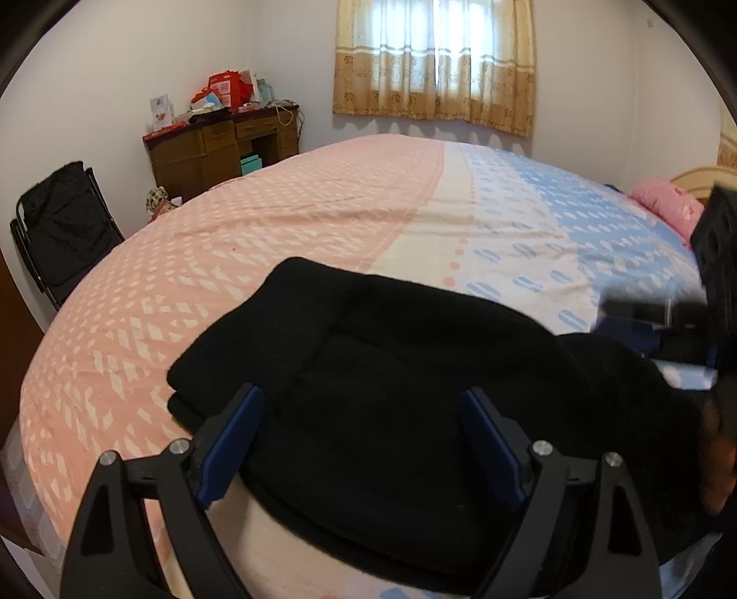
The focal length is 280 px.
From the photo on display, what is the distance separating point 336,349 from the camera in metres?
0.13

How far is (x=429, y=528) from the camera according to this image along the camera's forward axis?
75 millimetres

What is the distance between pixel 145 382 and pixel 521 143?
2.42m

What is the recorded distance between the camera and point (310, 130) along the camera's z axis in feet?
6.70

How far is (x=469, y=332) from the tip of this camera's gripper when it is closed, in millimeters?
62

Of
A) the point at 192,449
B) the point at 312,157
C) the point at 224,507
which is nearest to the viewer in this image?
the point at 192,449

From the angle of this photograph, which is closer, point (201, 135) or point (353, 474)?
point (353, 474)

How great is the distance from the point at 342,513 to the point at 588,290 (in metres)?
0.31

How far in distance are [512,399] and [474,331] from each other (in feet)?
0.13

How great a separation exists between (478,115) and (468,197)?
181.4 cm

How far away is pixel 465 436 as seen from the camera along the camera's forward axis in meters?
0.10

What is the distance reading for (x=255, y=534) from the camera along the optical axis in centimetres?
8.0

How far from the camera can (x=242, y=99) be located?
5.325 ft

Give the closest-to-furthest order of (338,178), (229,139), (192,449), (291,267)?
(192,449), (291,267), (338,178), (229,139)

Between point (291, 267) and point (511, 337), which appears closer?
point (511, 337)

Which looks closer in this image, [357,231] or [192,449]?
[192,449]

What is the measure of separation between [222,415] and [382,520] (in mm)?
66

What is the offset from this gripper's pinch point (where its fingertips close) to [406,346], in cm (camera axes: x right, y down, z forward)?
(2.3, -1.9, 0.7)

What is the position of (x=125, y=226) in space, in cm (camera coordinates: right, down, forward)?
(-153.2, -57.5, 130.0)

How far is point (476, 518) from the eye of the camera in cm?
7.6

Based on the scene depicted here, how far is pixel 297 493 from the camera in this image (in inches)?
3.37

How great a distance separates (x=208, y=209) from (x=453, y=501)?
0.40 metres

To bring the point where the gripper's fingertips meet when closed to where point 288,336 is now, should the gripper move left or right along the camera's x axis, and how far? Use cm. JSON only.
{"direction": "left", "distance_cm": 3.5}

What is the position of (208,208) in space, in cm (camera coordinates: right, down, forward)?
(-20.9, -14.6, 33.0)

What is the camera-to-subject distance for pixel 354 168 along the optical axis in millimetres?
518

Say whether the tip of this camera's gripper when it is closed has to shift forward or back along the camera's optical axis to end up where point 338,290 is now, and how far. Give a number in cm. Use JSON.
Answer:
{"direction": "forward", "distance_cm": 2.4}

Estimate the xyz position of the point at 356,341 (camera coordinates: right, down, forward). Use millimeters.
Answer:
(-2, 13, 138)
